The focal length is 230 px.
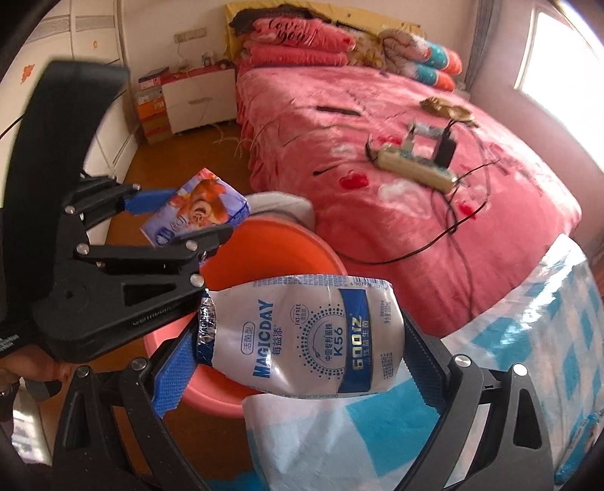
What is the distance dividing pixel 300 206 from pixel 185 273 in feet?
0.928

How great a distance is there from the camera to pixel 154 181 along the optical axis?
108.6 cm

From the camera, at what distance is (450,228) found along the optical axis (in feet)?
1.069

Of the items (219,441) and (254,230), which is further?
(219,441)

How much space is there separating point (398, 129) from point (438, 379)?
2.262 ft

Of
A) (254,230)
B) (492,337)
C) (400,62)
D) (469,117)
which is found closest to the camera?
(492,337)

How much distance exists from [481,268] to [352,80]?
3.737 ft

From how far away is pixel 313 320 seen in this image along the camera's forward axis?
0.300 feet

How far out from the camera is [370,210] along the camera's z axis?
1.084 ft

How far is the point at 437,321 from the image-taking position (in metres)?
0.238

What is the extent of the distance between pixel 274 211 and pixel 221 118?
1457mm

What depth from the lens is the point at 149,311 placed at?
74 mm

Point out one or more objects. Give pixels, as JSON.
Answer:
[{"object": "checked bench", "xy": [547, 340]}]

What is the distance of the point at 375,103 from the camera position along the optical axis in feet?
2.358

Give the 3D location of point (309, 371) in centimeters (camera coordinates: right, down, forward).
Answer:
(0.2, 4.8, 8.4)

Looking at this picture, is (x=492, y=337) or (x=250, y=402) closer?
(x=250, y=402)

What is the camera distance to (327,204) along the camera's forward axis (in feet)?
1.255

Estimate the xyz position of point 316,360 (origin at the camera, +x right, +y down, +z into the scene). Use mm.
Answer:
(5, 44, 85)
